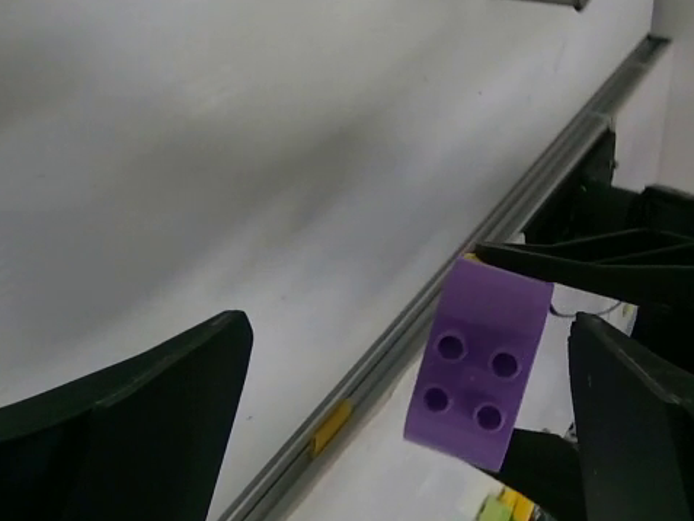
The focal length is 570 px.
What's the span of the purple brick at (491,317) along its longest direction? Answer in a sentence.
In the real world, the longest dimension of the purple brick at (491,317) is about 0.058 m.
The purple brick at (491,317) width? Answer in a sentence.
The purple brick at (491,317) measures 0.031 m across.
